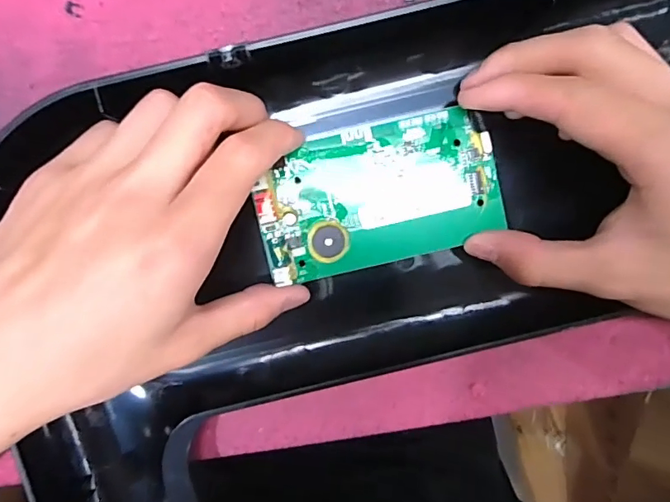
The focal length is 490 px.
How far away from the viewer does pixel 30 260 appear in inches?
6.30

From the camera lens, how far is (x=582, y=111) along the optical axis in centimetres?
17.9

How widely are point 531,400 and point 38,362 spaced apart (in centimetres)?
21.7

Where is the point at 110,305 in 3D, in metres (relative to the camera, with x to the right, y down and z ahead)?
(-0.073, 0.018, 0.158)

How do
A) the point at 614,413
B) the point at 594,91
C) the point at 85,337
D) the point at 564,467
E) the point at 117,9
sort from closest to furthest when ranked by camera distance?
the point at 85,337
the point at 594,91
the point at 117,9
the point at 614,413
the point at 564,467

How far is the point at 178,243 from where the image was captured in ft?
0.541

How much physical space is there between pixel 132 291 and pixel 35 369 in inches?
1.56

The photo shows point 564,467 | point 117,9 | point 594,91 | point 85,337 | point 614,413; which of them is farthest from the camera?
point 564,467

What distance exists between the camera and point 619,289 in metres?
0.192

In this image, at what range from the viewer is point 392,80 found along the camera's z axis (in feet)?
0.728

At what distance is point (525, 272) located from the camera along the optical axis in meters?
0.202

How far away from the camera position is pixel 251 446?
0.239m

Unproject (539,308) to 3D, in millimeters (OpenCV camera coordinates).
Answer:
(95, 27, 227)

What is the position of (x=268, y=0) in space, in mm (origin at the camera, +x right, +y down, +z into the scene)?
(-30, -111, 222)

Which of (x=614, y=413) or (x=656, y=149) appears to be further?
(x=614, y=413)

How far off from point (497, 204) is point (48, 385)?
0.190 m

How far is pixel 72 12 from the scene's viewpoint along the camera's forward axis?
0.218 metres

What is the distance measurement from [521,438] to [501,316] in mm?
761

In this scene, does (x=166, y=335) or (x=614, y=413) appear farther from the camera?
(x=614, y=413)

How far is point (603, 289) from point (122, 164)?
0.187 meters

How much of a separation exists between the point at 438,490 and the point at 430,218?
1.004 feet

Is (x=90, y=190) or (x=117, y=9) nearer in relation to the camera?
(x=90, y=190)

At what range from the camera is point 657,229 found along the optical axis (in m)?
0.177
